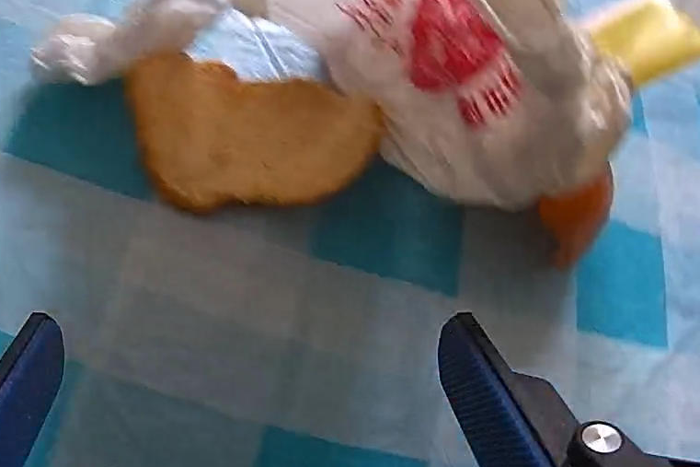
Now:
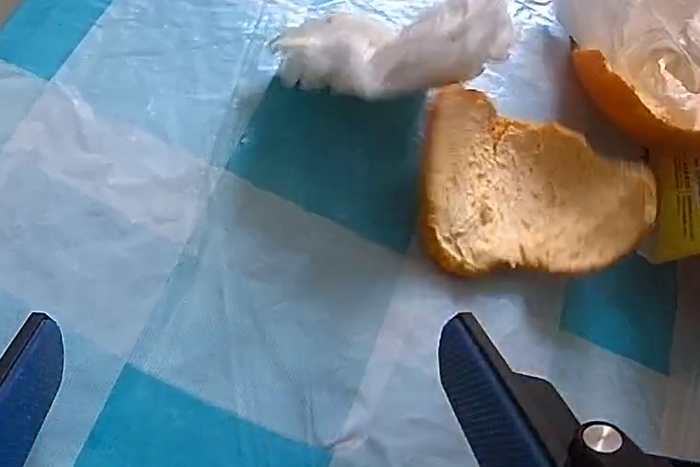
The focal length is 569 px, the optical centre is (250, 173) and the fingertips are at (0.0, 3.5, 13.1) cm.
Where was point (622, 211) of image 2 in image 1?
[354, 141]
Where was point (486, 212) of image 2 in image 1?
[218, 157]
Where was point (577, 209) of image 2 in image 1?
[316, 146]
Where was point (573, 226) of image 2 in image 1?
[311, 161]
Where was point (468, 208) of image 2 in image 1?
[199, 155]
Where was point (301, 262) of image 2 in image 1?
[59, 213]
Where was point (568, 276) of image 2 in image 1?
[306, 206]
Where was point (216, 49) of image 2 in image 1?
[3, 61]
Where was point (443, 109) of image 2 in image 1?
[146, 76]
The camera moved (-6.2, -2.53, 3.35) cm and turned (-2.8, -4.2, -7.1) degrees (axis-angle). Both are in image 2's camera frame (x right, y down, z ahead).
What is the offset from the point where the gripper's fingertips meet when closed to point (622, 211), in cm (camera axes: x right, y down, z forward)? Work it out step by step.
Same point in image 1: (354, 141)
Lens distortion: too large to triangulate
Estimated depth ≈ 14.7 cm
Right of the camera ≈ 11.4 cm
Down from the camera ≈ 1.1 cm
From the fingertips = (right, down, depth) − fingertips = (11.4, 1.1, 14.7) − (0.0, 3.5, 13.1) = (11.4, -2.4, 1.6) cm
Is that point where the fingertips would close? no
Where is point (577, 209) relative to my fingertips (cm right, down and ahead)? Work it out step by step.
Same point in image 1: (316, 146)
Lens distortion: too large to triangulate
Estimated depth ≈ 15.1 cm
Right of the camera ≈ 9.9 cm
Down from the camera ≈ 1.1 cm
From the fingertips = (right, down, depth) − fingertips = (9.9, 1.1, 15.1) − (0.0, 3.5, 13.1) = (9.9, -2.4, 2.0) cm
Is that point where the fingertips would close? no
